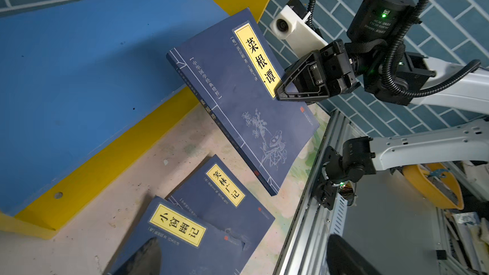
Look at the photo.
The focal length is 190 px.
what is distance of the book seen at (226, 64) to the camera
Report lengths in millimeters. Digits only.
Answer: 220
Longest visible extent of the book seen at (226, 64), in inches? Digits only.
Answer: 7.2
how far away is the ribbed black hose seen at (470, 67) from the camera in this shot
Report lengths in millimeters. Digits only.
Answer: 266
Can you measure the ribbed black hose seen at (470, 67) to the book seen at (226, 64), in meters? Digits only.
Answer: 0.338
